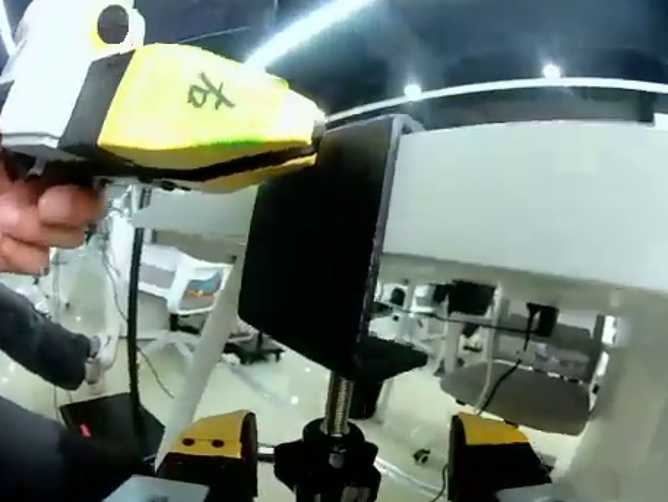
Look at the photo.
### Camera distance of the white desk at (576, 208) in cm?
3.3 cm

### depth of the black knob at (328, 469)
Measure in cm.
8.1 cm

### Which of the surface at (396, 454) and the black clamp fixture at (314, 239) is at the greater distance from the camera?
the surface at (396, 454)

### Estimate how far from the lens the surface at (279, 212) is. Measure in cm.
7.8 cm

### Of the surface at (110, 397) and the surface at (369, 493), is the latter farther from the camera?
no

